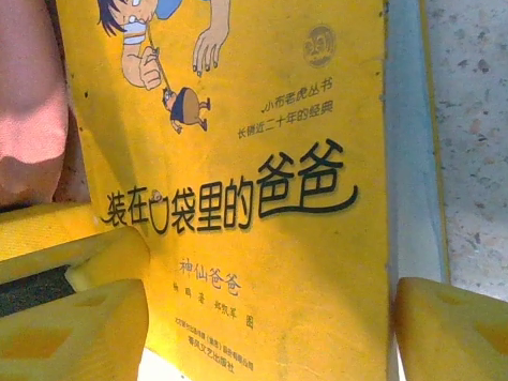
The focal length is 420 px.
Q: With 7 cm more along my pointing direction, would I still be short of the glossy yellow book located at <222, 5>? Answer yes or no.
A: No
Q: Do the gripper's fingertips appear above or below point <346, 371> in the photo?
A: Above
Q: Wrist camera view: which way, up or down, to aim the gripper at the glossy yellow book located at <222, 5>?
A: Up
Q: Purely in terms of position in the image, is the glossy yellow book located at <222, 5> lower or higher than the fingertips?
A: Higher
